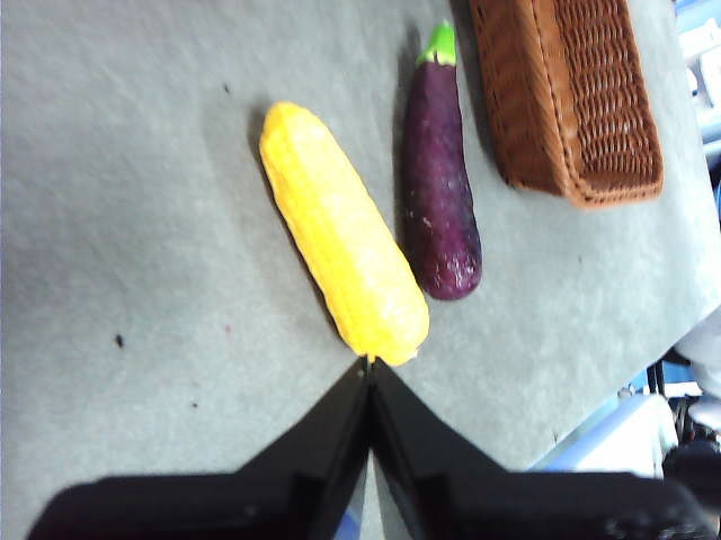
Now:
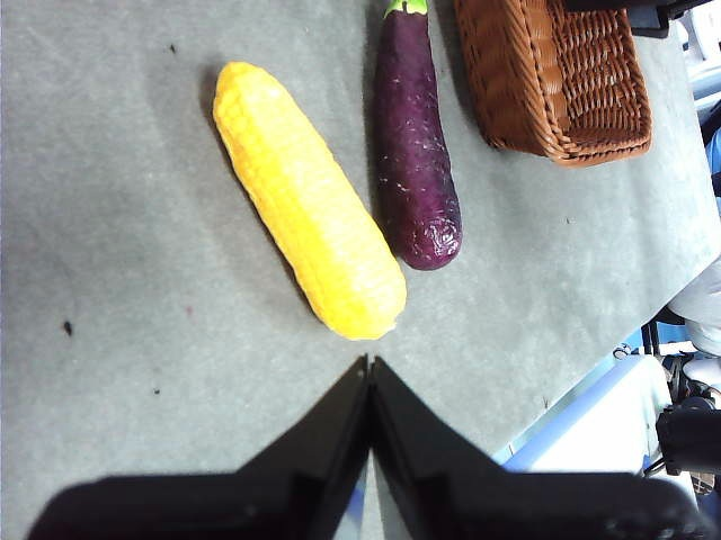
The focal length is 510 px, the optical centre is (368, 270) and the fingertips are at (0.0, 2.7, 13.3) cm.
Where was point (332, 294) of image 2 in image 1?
[361, 320]
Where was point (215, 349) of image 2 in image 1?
[249, 367]
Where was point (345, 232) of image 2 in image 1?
[375, 262]
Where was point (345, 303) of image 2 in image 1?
[372, 329]
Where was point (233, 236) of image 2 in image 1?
[271, 262]
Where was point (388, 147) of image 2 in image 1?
[415, 184]
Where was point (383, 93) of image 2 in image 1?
[412, 134]
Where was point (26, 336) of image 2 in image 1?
[82, 347]
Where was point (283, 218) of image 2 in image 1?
[319, 247]
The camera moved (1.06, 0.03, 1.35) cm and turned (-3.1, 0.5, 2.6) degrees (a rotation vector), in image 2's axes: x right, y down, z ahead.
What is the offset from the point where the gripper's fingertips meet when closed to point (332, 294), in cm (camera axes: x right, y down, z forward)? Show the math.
Match in image 1: (361, 320)
Lens distortion: small
With the camera's turn undone = (361, 320) rotated by (3.1, -0.5, -2.6) degrees = (358, 293)
Disparity in x = 358 − 332 = 26 px
Pixels from centre = 358 − 368 = -10 px
Depth = (focal length × move right − pixels from centre × move ahead) / disparity = (510 × 1.06 − (-10) × 1.35) / 26 = (540.6 − (-13.5)) / 26 = 554.1 / 26 = 21.3 cm
Right of the camera = (x − centre x) × depth / focal length = (332 − 368) × 21.3 / 510 = -1.5 cm
Down from the camera = (y − centre y) × depth / focal length = (294 − 270) × 21.3 / 510 = 1.0 cm
Offset = (right, down, depth) − fingertips = (-1.5, 1.0, 21.3) − (0.0, 2.7, 13.3) = (-1.5, -1.7, 8.0) cm
Would closing now pinch that exact spot? no
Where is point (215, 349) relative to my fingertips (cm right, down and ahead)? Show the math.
Match in image 1: (249, 367)
Lens distortion: small
With the camera's turn undone = (249, 367) rotated by (3.1, -0.5, -2.6) degrees = (249, 344)
Disparity in x = 249 − 215 = 34 px
Pixels from centre = 249 − 368 = -119 px
Depth = (focal length × move right − pixels from centre × move ahead) / disparity = (510 × 1.06 − (-119) × 1.35) / 34 = (540.6 − (-160.65)) / 34 = 701.25 / 34 = 20.6 cm
Right of the camera = (x − centre x) × depth / focal length = (215 − 368) × 20.6 / 510 = -6.2 cm
Down from the camera = (y − centre y) × depth / focal length = (349 − 270) × 20.6 / 510 = 3.2 cm
Offset = (right, down, depth) − fingertips = (-6.2, 3.2, 20.6) − (0.0, 2.7, 13.3) = (-6.2, 0.5, 7.3) cm
Would closing now pinch that exact spot? no
